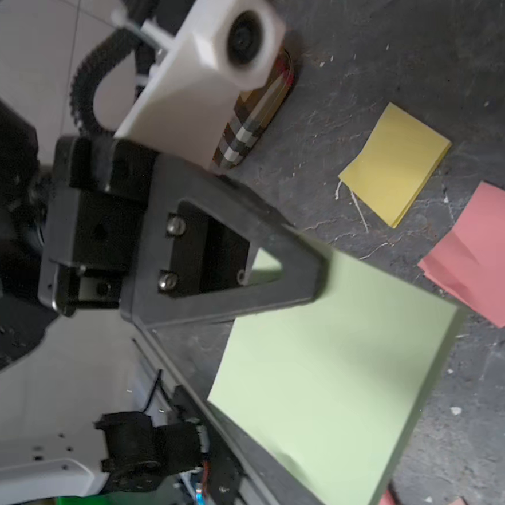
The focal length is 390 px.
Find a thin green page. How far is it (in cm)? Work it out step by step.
Position in the image: (330, 371)
Opposite edges: (282, 464), (375, 268)
Size in pixels = √((375 − 282)² + (464 − 268)²) = 217 px
Actual size ≈ 8.0 cm
Distance from the camera = focal length × actual size / size in pixels = 390 × 8.0 / 217 = 14.4 cm
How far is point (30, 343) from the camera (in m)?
0.231
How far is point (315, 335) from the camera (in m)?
0.144
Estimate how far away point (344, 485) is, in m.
0.140
